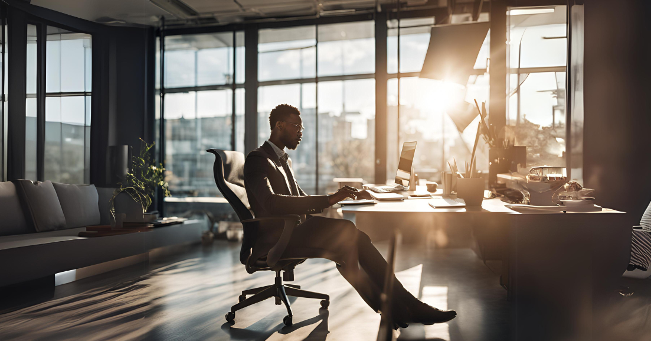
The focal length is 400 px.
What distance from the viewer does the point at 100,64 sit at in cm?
308

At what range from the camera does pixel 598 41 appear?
3.70m

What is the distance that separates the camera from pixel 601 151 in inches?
147

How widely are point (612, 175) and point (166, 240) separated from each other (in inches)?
205

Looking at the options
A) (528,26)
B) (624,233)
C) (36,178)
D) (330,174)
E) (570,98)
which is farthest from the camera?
(330,174)

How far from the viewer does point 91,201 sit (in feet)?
11.4

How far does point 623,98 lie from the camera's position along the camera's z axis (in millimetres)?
3690

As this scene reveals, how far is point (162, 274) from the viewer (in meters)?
4.21

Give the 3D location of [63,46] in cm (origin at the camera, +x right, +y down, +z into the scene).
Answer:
(-181, -86, 276)

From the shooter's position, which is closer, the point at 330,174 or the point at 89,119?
the point at 89,119

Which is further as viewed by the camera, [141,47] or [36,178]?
[141,47]

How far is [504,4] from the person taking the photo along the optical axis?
582 cm

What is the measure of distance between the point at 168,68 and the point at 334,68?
10.5ft

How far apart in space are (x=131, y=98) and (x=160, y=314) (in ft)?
8.86

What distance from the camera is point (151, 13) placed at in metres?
6.96

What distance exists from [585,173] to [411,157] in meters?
1.86

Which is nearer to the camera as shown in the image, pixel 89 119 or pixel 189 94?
pixel 89 119

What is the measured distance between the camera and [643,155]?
3676 millimetres

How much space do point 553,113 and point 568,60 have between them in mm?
628

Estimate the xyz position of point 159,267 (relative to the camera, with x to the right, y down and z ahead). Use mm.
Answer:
(-1893, 1102, 4541)

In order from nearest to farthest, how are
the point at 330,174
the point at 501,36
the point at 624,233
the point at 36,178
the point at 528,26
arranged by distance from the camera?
the point at 624,233 < the point at 36,178 < the point at 528,26 < the point at 501,36 < the point at 330,174

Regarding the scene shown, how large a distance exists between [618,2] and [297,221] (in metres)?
3.74

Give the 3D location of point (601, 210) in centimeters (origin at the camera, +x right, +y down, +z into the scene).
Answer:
(149, 21, 212)
